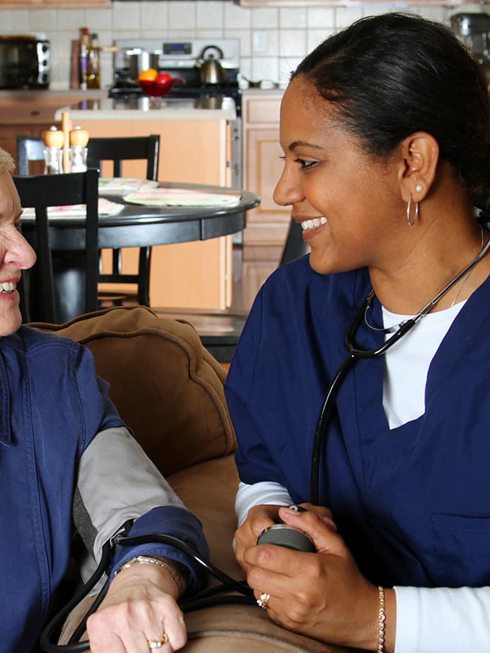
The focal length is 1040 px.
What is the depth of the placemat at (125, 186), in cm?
360.7
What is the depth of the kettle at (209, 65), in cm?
706.6
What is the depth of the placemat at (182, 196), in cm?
322.7
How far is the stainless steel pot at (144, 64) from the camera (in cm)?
689.8
